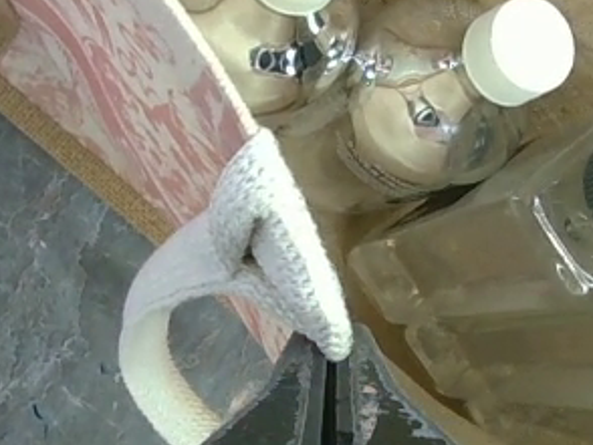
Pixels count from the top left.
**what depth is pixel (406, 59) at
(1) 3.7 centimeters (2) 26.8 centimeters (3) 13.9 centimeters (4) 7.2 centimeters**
(2) 26.8 centimeters

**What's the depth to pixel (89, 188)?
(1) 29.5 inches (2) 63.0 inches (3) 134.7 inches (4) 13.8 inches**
(4) 13.8 inches

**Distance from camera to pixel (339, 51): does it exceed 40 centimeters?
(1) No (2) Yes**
(1) No

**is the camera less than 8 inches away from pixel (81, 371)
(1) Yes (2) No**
(2) No

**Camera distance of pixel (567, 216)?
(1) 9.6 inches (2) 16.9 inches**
(1) 9.6 inches

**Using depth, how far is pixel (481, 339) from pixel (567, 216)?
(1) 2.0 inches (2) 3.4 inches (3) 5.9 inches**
(2) 3.4 inches

